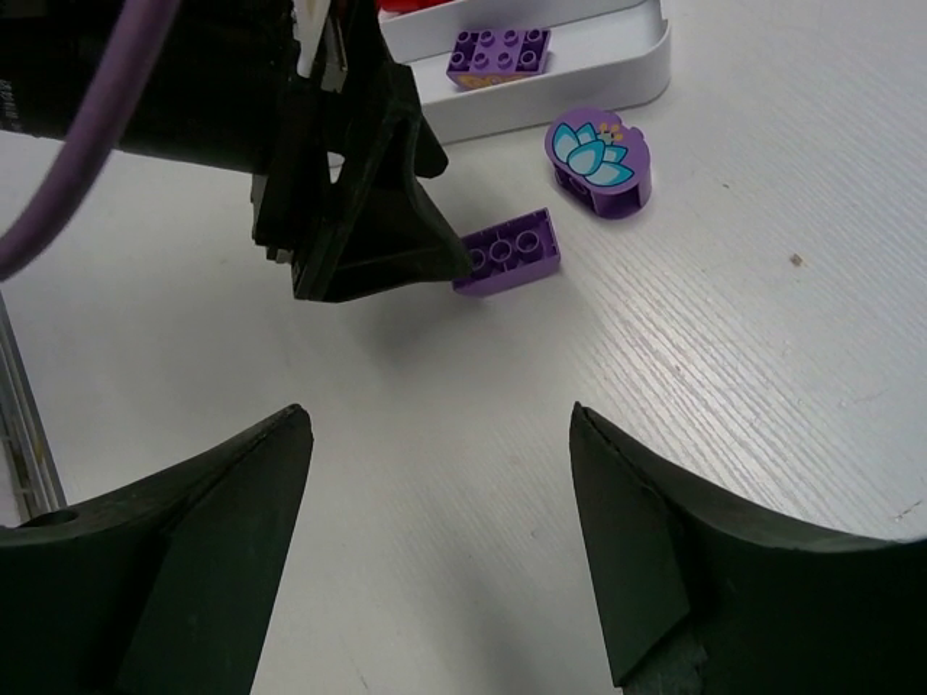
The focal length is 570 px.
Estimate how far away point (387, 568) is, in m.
0.327
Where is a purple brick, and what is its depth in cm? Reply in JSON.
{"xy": [516, 252], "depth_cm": 32.7}
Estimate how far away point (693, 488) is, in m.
0.092
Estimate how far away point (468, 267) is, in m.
0.267
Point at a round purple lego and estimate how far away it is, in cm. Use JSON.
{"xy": [600, 158], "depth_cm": 30.5}
